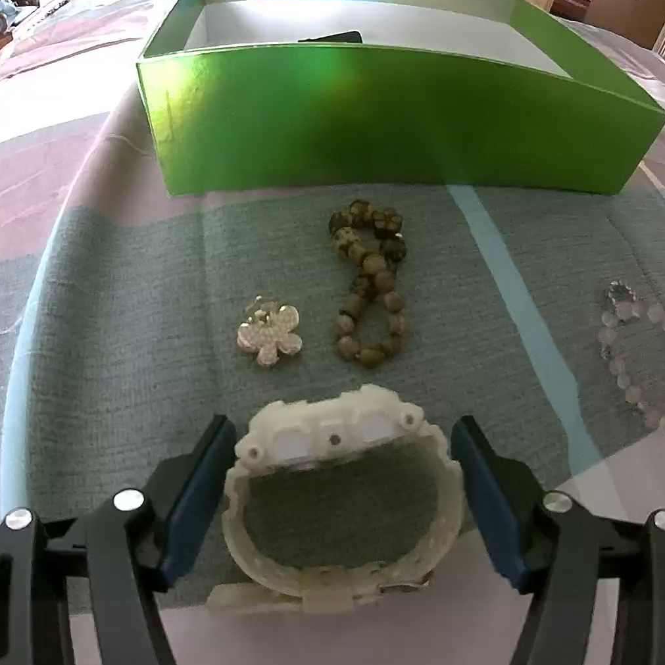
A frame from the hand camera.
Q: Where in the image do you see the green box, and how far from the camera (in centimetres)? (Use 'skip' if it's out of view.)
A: (394, 118), 15.7 cm
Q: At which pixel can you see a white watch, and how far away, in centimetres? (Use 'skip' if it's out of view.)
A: (334, 500), 11.8 cm
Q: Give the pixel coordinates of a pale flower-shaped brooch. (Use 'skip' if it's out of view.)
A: (270, 334)
